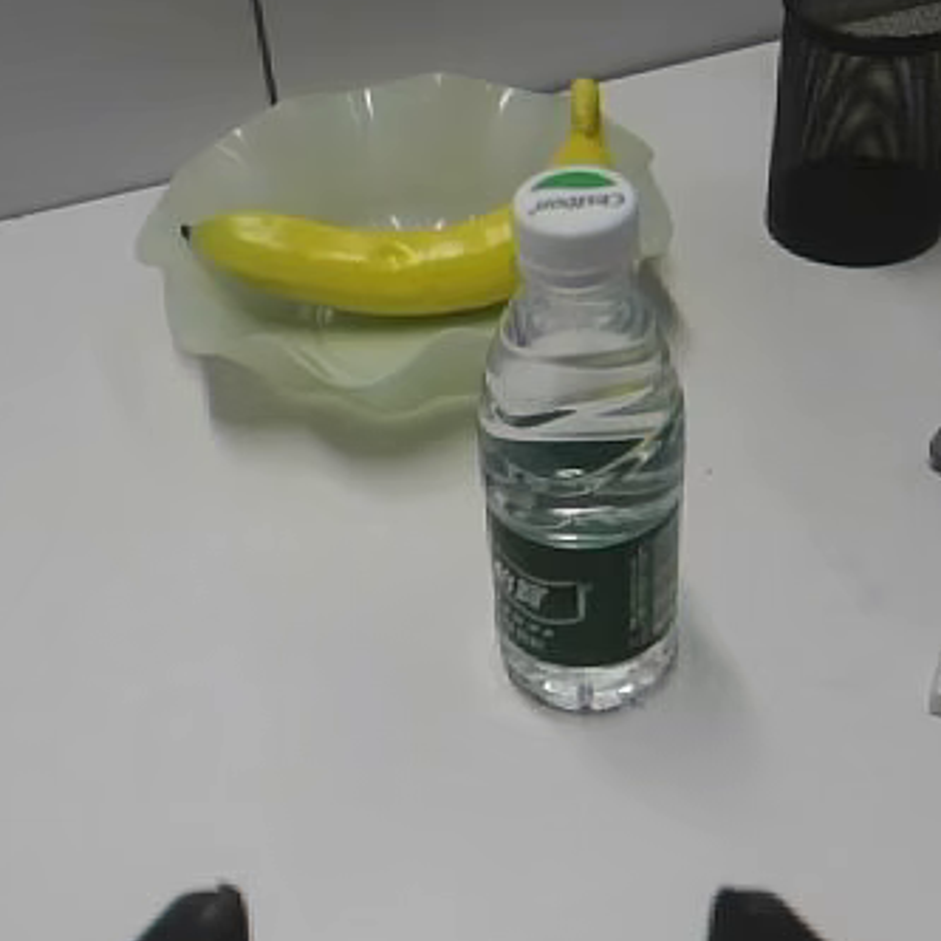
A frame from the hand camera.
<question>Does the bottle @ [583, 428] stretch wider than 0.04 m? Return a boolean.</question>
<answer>true</answer>
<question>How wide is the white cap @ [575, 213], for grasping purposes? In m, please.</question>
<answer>About 0.029 m.</answer>
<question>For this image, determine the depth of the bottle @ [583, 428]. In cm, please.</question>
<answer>About 35.0 cm from the camera.</answer>
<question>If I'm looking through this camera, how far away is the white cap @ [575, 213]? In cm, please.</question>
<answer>I'd estimate 32.8 cm.</answer>
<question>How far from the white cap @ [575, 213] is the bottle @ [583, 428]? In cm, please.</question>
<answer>It's about 5.3 cm.</answer>
